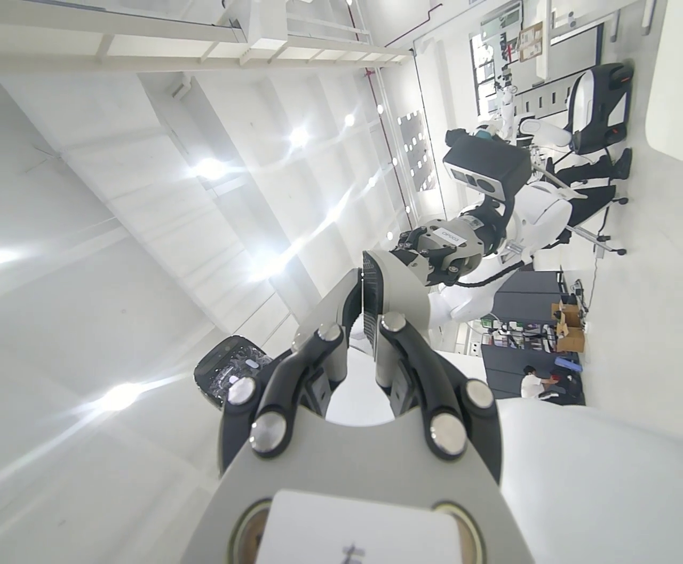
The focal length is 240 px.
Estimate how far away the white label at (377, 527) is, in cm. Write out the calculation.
Actual size ≈ 3.5 cm
Opposite edges: (265, 527), (457, 527)
Size in the image = 457 - 265 = 192 px
Distance = focal length * actual size / size in the image = 240 * 3.5 / 192 = 4.4 cm
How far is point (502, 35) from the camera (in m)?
5.23
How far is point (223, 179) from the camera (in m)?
4.37
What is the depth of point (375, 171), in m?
7.22
